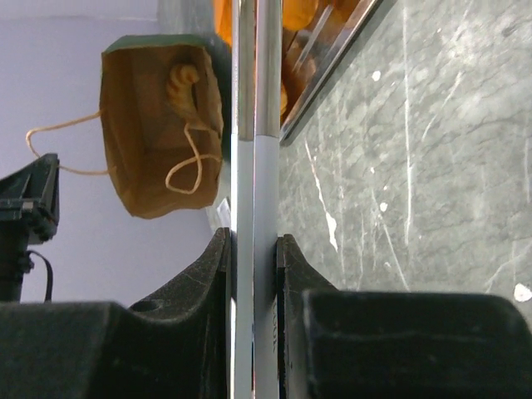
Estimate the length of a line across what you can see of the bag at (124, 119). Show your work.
Real span ~ 20.5 cm
Edges: (123, 37), (126, 209)
Apparent span = sqrt((126 - 123)**2 + (209 - 37)**2) = 172 px
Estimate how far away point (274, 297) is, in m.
0.125
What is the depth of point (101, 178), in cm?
76.7
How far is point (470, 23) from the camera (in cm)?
18.1
